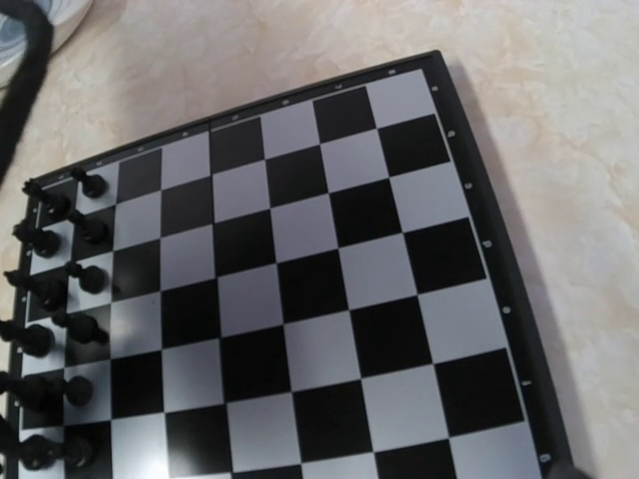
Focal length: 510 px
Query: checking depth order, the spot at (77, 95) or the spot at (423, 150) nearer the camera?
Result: the spot at (423, 150)
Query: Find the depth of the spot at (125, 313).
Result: 0.260 m
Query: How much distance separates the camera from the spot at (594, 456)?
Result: 0.190 m
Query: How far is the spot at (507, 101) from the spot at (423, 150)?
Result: 0.064 m
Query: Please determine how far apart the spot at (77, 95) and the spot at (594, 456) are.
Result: 0.416 m
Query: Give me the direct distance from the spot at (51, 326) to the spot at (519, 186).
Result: 0.268 m
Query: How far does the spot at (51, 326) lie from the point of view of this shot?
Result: 0.271 m
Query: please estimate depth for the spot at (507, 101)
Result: 0.270 m
